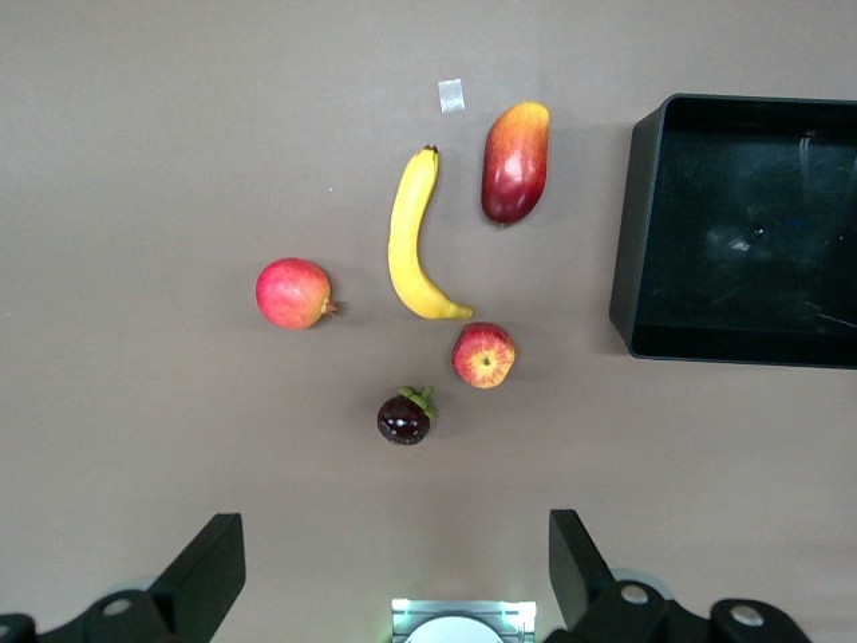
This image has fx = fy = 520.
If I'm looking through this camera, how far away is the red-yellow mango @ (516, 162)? 0.50 metres
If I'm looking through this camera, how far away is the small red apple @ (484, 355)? 0.55 metres
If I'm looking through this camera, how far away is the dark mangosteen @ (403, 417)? 0.58 metres
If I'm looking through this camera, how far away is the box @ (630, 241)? 0.52 metres
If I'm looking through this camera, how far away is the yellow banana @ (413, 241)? 0.55 metres
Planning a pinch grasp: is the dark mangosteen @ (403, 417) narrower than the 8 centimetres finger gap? yes
